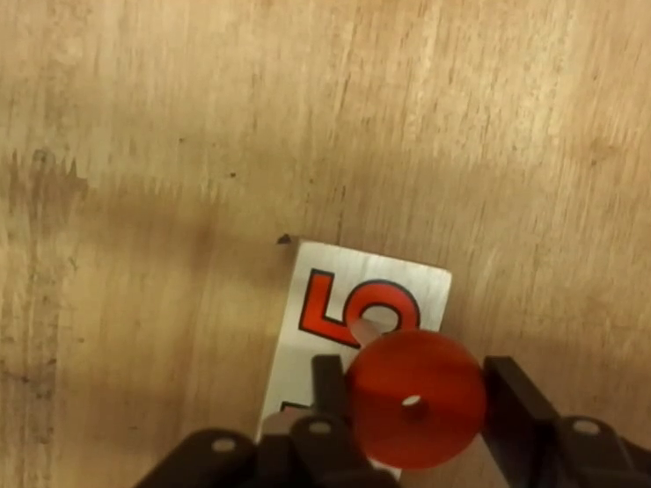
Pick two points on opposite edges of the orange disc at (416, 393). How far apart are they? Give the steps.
Actual span ≈ 3.5 cm
Edges: (408, 330), (427, 467)
Span in pixels = √((427 - 408)² + (467 - 330)²) = 138 px
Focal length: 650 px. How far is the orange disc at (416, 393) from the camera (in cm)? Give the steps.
Distance from the camera = focal length × actual span / span in pixels = 650 × 3.5 / 138 = 16.5 cm
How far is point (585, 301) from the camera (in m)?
0.235
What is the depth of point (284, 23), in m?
0.210
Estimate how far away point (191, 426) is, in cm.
23.4
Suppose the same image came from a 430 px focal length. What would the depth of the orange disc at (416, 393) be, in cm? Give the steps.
Distance from the camera = focal length × actual span / span in pixels = 430 × 3.5 / 138 = 10.9 cm
